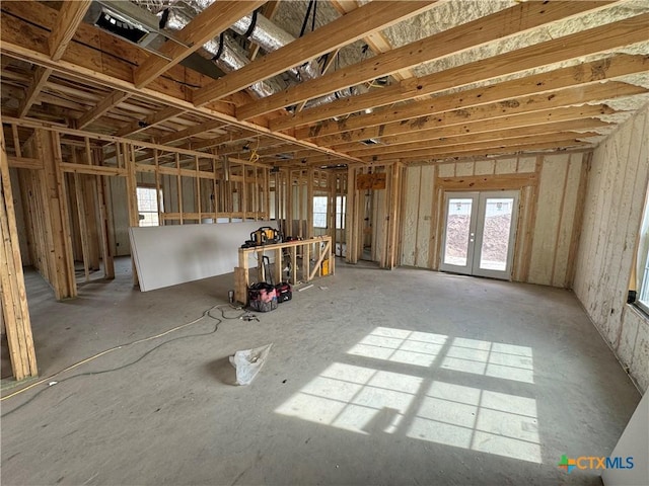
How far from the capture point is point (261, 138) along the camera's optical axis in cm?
477

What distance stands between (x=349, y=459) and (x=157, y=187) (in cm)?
551

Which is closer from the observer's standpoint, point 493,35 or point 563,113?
point 493,35

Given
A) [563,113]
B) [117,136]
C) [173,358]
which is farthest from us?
[117,136]

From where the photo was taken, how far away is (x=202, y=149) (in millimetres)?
5699

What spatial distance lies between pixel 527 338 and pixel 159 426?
4.02 meters

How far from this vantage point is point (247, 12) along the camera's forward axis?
160cm

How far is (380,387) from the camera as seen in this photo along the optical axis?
2.35 metres

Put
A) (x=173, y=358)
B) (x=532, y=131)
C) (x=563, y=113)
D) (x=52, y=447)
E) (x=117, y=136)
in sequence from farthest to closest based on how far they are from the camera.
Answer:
(x=117, y=136) → (x=532, y=131) → (x=563, y=113) → (x=173, y=358) → (x=52, y=447)

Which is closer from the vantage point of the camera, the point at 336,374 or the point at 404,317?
the point at 336,374

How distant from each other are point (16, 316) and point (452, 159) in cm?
759

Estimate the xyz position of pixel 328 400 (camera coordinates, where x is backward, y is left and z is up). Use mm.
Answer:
(-2168, -30, -1320)

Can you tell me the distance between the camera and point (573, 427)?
1.94 m

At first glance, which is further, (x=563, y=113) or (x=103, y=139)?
(x=103, y=139)

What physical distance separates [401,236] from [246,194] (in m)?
4.41

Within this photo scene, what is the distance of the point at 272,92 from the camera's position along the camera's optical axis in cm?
322

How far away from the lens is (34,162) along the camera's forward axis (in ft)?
13.5

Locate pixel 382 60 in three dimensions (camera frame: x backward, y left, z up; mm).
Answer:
(-2229, -502, 1575)

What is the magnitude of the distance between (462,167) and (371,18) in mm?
5492

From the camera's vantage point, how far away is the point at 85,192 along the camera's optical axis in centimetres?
591

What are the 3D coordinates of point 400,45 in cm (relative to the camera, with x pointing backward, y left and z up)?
(-229, -67, 176)

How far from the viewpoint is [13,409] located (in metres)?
2.03

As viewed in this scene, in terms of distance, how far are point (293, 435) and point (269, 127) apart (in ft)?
12.8
